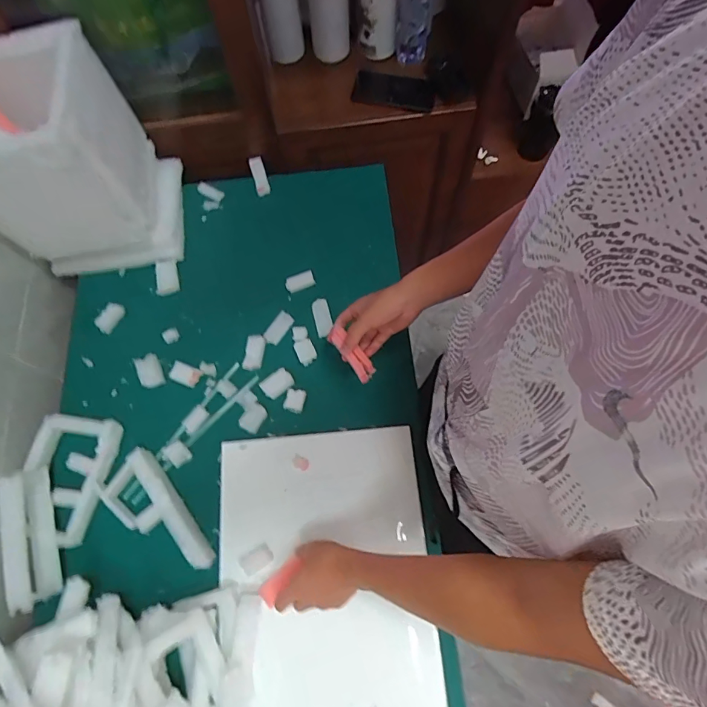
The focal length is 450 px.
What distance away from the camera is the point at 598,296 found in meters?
0.259

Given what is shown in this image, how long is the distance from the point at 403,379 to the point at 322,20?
2.260ft

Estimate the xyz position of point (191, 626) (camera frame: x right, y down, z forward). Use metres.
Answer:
(-0.201, 0.339, 0.559)

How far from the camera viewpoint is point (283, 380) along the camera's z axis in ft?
2.425

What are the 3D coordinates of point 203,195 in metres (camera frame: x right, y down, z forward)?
(-0.286, -0.302, 0.862)

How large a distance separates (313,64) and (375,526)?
877mm

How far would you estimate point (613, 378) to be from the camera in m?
0.241

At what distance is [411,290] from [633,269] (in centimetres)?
35.8

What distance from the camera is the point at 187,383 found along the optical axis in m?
0.751

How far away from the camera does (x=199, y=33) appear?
0.780m

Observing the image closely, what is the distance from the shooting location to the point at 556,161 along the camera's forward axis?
12.04 inches

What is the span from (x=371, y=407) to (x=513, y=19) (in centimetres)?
67.3

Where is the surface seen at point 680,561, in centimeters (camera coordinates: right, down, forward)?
(14.9, 9.5, 20.5)

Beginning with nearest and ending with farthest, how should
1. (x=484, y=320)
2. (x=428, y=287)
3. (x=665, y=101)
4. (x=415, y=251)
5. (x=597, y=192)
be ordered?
(x=665, y=101) < (x=597, y=192) < (x=484, y=320) < (x=428, y=287) < (x=415, y=251)

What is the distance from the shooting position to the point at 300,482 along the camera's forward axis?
69.7 cm

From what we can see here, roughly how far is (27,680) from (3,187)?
59.2cm

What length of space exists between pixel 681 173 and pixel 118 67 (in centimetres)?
86.6

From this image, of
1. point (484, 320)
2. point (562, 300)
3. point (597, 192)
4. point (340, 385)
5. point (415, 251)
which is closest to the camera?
point (597, 192)

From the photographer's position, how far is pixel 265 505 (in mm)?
686

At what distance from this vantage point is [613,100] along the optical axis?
25.6 centimetres

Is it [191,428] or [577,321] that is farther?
[191,428]

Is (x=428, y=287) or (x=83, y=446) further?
(x=83, y=446)
